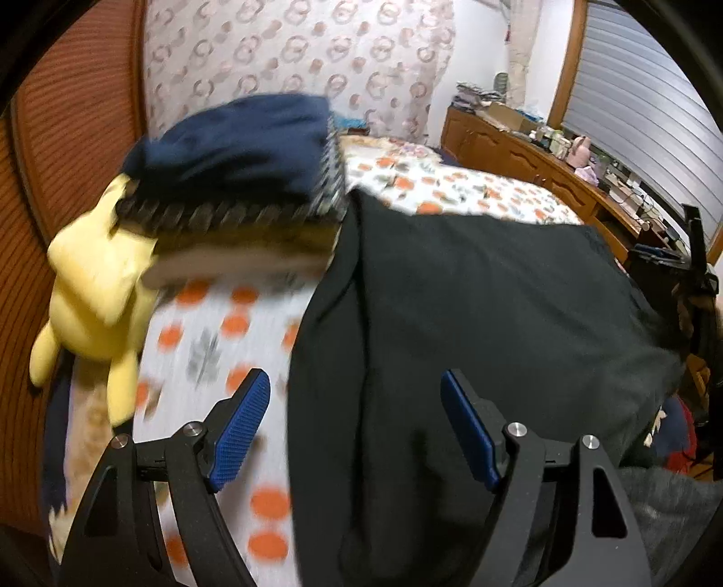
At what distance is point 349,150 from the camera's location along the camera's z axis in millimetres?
1147

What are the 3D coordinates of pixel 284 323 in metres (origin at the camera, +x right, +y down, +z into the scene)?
(-0.047, 0.013, 0.184)

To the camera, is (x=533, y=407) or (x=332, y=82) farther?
(x=332, y=82)

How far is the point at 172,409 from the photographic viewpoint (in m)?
0.13

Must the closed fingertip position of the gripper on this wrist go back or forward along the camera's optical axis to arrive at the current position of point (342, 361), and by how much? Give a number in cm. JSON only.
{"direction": "forward", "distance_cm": 3.1}

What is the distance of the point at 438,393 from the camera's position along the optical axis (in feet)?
0.49

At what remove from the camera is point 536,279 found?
0.24 meters

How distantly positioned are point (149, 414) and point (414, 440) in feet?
0.51

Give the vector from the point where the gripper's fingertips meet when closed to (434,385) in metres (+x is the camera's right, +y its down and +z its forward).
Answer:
(0.047, 0.012, 0.021)

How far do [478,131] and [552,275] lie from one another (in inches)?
76.19

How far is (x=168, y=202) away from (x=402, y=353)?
0.19 meters

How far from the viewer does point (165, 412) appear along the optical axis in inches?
5.11

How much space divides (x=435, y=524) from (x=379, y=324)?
0.400ft

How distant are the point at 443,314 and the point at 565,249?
27.6 cm

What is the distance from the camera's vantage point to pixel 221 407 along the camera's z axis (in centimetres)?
8.3

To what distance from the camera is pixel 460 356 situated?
168mm

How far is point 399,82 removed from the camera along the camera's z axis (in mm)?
1592

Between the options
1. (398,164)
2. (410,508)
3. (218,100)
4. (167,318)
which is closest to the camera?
(410,508)

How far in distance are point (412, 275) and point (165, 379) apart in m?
0.19

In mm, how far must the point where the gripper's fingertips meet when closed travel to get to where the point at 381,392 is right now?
25

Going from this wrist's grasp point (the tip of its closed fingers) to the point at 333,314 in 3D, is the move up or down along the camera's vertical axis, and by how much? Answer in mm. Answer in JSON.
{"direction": "up", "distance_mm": 28}

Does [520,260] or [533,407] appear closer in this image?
[533,407]

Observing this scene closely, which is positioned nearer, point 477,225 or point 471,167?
point 477,225

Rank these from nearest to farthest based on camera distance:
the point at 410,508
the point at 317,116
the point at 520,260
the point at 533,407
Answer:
the point at 410,508 < the point at 533,407 < the point at 317,116 < the point at 520,260

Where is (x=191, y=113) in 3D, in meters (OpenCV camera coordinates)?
(-1.192, -1.397, 1.419)

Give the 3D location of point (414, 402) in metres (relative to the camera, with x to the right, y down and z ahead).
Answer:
(0.033, 0.054, 0.144)

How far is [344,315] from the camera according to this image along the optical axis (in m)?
0.18
